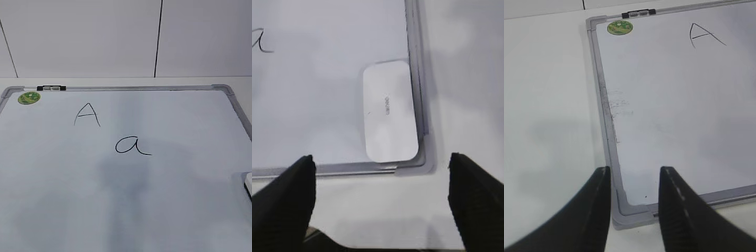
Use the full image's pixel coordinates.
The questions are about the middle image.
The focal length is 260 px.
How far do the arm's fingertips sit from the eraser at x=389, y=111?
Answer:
about 18.9 centimetres
